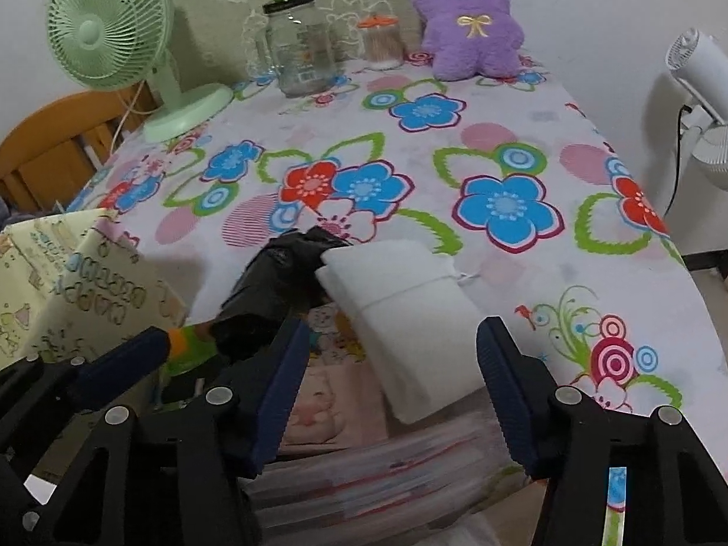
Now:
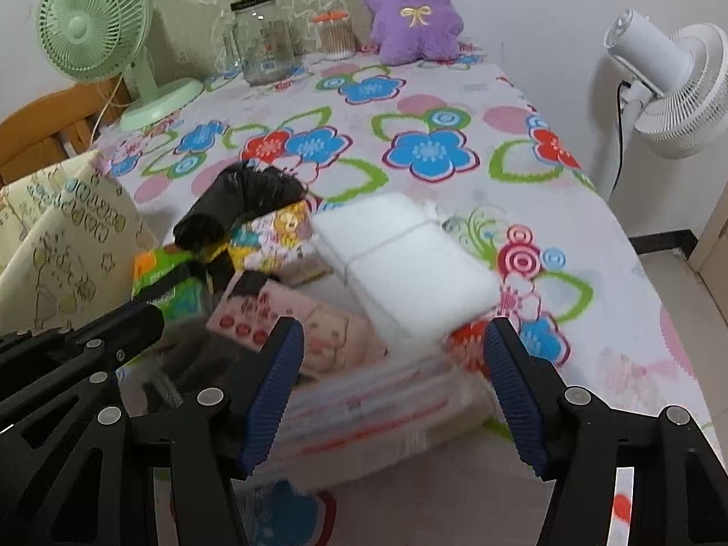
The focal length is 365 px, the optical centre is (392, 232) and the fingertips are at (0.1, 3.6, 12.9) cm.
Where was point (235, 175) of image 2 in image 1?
[283, 252]
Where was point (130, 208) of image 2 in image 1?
[150, 271]
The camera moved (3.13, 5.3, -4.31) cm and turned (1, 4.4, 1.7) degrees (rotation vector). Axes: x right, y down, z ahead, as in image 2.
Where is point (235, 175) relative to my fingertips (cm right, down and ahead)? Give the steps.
Same point in image 1: (283, 252)
Lens distortion: small
With the camera's turn undone = (283, 252) rotated by (-1, -4.4, -1.7) degrees = (252, 263)
Shift in y = 263 − 175 = 88 px
Pixels from centre = 263 − 232 = 31 px
Depth = (focal length × move down − pixels from centre × move ahead) ÷ shift = (365 × 5.3 − 31 × (-4.31)) ÷ 88 = (1934.5 − (-133.61)) ÷ 88 = 2068.11 ÷ 88 = 23.5 cm
Right of the camera ≈ -10.9 cm
Down from the camera ≈ -4.0 cm
From the fingertips = (right, down, depth) − fingertips = (-10.9, -4.0, 23.5) − (0.1, 3.6, 12.9) = (-11.0, -7.6, 10.6) cm
Between the fingers? no
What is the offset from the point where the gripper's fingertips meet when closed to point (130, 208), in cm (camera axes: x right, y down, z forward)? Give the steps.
Same point in image 1: (150, 271)
Lens distortion: too large to triangulate
Depth by eye ≈ 22.1 cm
Right of the camera ≈ -19.6 cm
Down from the camera ≈ -1.8 cm
From the fingertips = (right, down, depth) − fingertips = (-19.6, -1.8, 22.1) − (0.1, 3.6, 12.9) = (-19.7, -5.4, 9.2) cm
Between the fingers? no
